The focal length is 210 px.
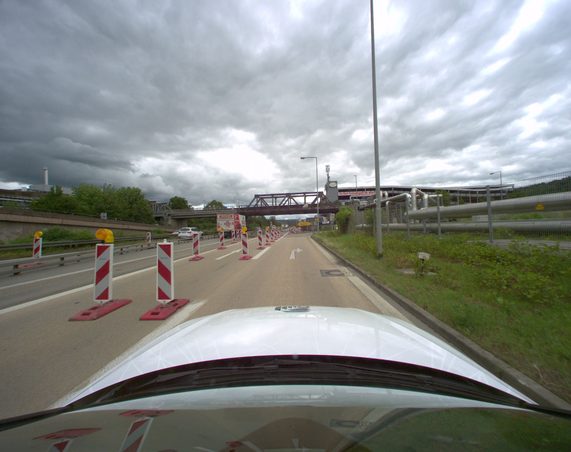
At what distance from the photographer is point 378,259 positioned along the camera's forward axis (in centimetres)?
825

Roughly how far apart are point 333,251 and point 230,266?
5679 mm

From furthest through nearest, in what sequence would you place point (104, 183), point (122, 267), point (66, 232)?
point (104, 183), point (66, 232), point (122, 267)

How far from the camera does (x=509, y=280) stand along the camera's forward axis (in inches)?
186

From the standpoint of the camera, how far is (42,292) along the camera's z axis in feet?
17.6

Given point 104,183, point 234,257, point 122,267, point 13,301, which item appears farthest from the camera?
point 104,183

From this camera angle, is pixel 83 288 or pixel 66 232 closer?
pixel 83 288

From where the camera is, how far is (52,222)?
24928 millimetres

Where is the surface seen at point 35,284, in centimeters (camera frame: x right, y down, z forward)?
(-749, 175, 630)

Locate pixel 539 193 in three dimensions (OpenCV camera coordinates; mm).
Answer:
(8133, -1019, 6961)

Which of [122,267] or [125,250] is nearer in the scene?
[122,267]

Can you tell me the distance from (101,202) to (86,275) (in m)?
50.9

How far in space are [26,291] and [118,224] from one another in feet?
116

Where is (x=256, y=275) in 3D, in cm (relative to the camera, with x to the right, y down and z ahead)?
(-107, 160, 684)

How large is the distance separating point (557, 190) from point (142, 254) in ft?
62.5

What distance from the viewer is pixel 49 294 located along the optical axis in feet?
17.2

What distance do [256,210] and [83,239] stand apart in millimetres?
48938

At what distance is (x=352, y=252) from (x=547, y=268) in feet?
19.8

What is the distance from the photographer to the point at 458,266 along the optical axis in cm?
643

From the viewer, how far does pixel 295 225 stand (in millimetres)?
42920

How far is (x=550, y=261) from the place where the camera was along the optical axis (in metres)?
4.95

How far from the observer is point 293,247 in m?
15.6

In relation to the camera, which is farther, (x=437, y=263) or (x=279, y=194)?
(x=279, y=194)
